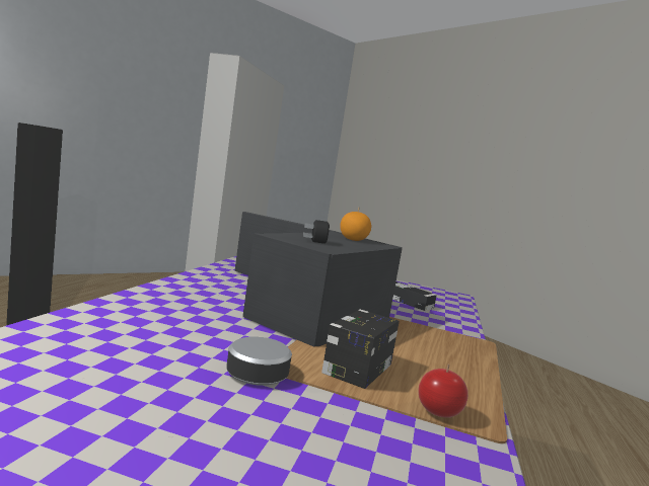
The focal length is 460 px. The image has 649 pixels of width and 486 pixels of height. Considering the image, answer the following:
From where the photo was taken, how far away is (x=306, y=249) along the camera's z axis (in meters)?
0.747

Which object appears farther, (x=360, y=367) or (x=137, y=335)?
(x=137, y=335)

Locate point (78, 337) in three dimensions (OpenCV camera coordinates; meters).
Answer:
(-0.348, 0.134, 0.649)

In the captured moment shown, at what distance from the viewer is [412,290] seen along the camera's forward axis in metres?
1.120

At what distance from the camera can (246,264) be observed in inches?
44.87

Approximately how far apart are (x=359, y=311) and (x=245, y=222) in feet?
1.651

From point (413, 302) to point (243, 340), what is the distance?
0.573 meters

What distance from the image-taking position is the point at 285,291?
2.544 ft

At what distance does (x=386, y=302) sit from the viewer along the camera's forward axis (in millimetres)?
932

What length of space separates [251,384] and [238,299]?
0.376 metres

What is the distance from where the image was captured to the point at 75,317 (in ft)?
2.360

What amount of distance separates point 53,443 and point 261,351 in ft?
0.824

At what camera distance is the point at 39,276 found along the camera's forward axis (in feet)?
7.539

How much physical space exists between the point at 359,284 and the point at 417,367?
175 mm

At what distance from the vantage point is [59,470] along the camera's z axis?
389mm

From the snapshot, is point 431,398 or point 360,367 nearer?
point 431,398

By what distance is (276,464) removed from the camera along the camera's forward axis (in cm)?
44.2

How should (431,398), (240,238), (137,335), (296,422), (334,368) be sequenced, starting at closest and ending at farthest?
(296,422)
(431,398)
(334,368)
(137,335)
(240,238)

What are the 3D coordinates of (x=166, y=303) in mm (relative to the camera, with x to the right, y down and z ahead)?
(-293, 112, 853)

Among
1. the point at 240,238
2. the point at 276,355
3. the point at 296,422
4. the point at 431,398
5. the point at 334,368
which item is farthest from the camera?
the point at 240,238

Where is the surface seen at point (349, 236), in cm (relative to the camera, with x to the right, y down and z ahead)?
(4.9, -1.3, 91.1)

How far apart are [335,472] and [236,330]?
0.371m

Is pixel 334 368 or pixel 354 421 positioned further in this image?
pixel 334 368
